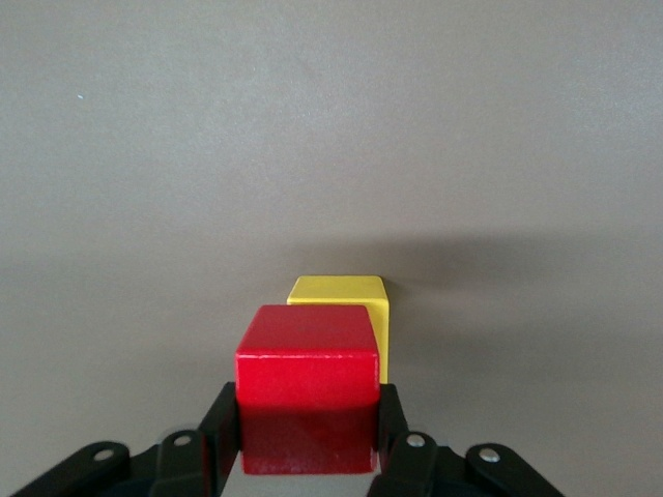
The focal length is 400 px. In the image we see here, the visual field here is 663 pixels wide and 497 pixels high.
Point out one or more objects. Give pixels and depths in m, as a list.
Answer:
- red block [308, 382]: 0.138 m
- yellow cube [342, 297]: 0.198 m

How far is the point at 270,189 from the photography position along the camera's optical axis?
9.19 inches

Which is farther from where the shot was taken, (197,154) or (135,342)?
(135,342)

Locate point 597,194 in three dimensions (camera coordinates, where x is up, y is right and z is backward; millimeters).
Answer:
(34, 150, -228)

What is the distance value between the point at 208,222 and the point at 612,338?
255mm

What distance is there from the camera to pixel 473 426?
259mm

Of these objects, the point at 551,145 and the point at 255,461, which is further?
the point at 551,145

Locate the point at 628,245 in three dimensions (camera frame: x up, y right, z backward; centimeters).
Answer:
(0.4, 17.2, -23.3)

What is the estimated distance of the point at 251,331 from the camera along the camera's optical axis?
153mm

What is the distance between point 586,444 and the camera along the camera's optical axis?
0.849 feet

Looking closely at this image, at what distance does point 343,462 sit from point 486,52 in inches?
8.36

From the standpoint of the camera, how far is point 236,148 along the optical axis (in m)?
0.229

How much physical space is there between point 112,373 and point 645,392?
341 millimetres

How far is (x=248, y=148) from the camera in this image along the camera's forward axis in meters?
0.229

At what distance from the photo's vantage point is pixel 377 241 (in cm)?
23.7

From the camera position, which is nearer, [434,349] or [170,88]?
[170,88]

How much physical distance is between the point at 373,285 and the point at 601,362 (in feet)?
0.509

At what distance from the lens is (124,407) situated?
26.5 centimetres
